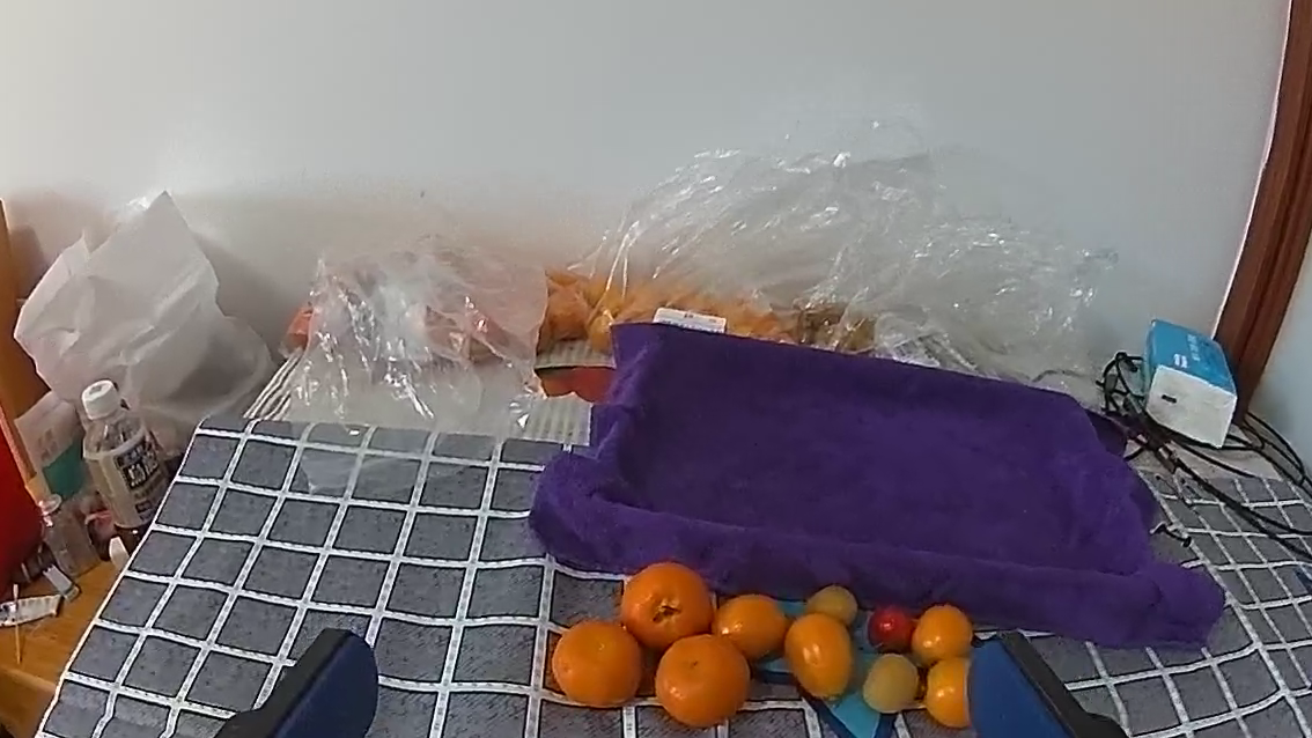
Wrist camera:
(1) How broad is the big orange located at <700, 681>? Use a full sentence.
Solution: The width of the big orange located at <700, 681> is 3.9 cm.
(2) Out of the big orange located at <700, 681> and the bottle located at <122, 457>, which one is the farther away? Use a full sentence.
Solution: When the big orange located at <700, 681> and the bottle located at <122, 457> are compared by camera distance, the farther is the bottle.
